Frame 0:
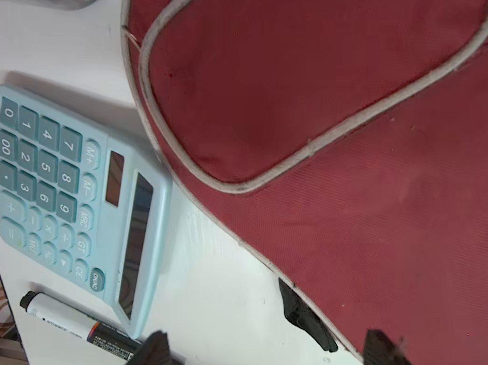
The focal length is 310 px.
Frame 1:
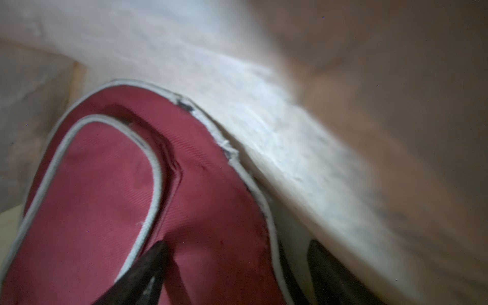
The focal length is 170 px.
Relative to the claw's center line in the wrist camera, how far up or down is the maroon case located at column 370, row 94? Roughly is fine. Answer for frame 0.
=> up 50 mm
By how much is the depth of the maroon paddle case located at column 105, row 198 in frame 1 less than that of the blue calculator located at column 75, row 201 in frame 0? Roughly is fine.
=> 104 mm
